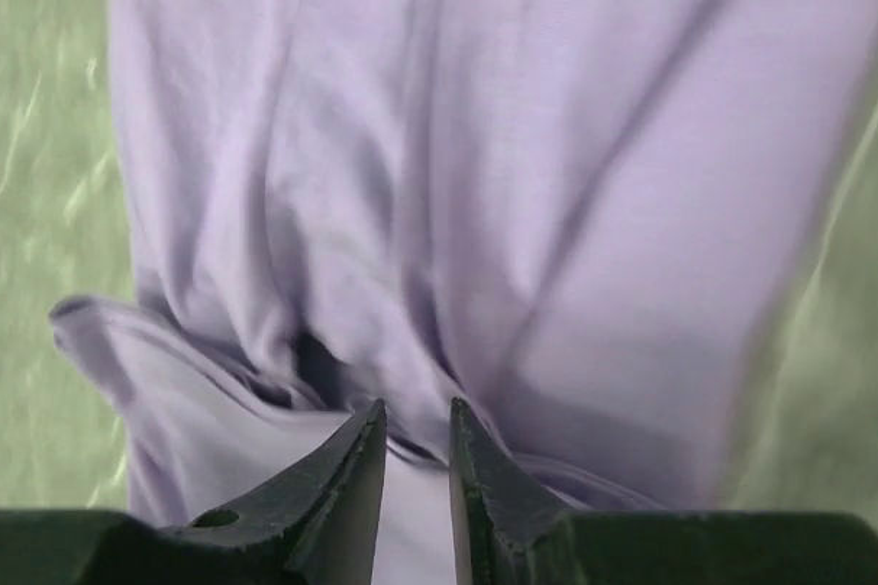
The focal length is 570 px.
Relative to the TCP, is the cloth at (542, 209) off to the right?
yes
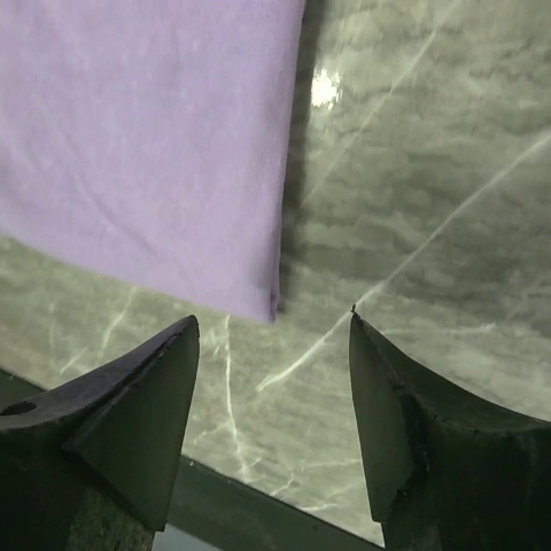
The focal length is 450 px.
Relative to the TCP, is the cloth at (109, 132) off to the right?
no
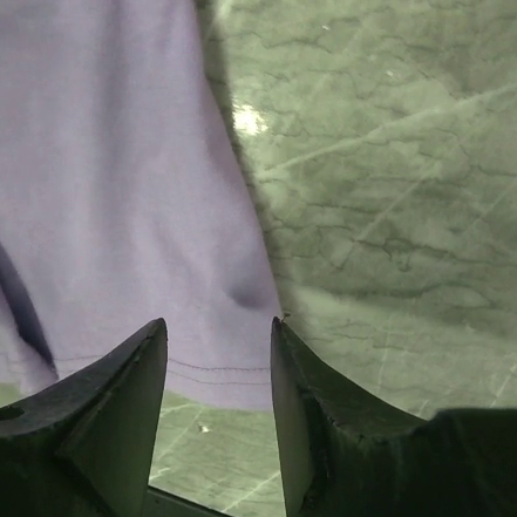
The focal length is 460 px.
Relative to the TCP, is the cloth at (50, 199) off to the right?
no
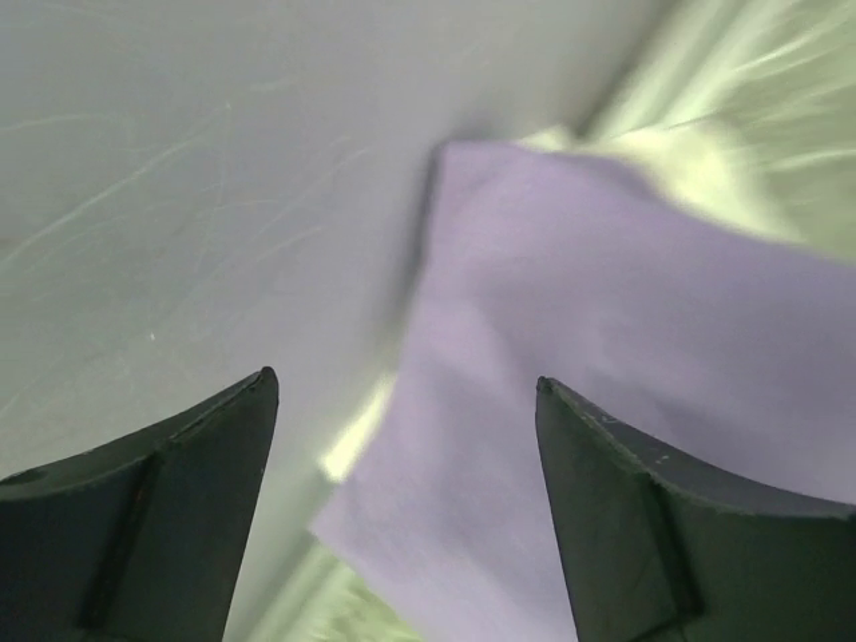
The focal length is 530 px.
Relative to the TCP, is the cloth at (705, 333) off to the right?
yes
